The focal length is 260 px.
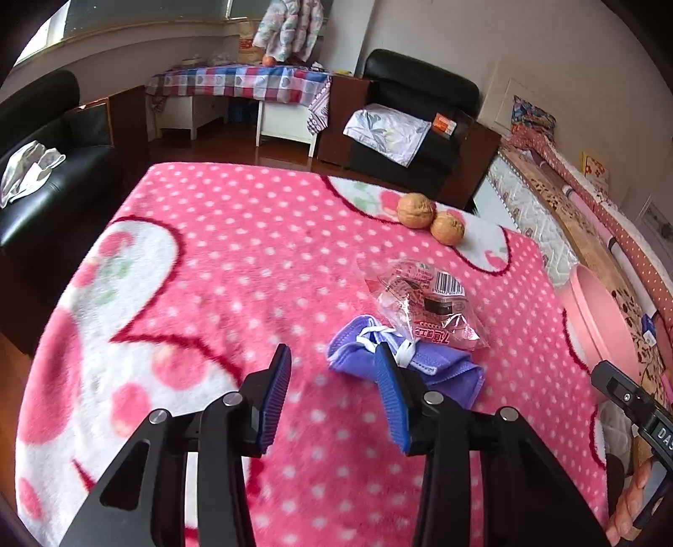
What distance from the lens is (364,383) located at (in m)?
0.15

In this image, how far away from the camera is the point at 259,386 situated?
0.283 feet

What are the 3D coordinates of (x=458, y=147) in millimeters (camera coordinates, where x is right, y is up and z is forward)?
(664, 742, 1137)

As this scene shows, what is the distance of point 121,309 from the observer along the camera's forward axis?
0.13 meters

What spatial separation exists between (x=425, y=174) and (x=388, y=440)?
4.652ft

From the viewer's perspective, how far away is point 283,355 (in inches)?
4.31

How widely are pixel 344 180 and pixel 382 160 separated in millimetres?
1181

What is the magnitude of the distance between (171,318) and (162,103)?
200.2cm

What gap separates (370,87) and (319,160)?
0.54 m

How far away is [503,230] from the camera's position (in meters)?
0.29

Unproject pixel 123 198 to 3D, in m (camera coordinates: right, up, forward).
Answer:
(-0.825, 0.340, 0.717)

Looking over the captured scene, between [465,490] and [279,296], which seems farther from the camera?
[279,296]

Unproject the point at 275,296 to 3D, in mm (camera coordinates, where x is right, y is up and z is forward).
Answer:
(-40, -7, 171)

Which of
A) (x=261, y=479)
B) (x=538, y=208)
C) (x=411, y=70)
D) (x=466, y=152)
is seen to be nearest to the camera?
(x=261, y=479)

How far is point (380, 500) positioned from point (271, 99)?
5.257ft

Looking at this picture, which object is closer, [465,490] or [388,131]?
[465,490]

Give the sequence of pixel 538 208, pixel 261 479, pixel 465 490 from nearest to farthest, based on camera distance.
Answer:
pixel 465 490
pixel 261 479
pixel 538 208

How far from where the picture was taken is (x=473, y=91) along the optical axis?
1.23m

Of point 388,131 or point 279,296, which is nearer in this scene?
point 279,296

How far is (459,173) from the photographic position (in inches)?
47.57

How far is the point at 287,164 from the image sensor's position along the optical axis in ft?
4.43

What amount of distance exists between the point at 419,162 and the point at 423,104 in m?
0.53

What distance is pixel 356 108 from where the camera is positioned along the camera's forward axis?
1.10 metres
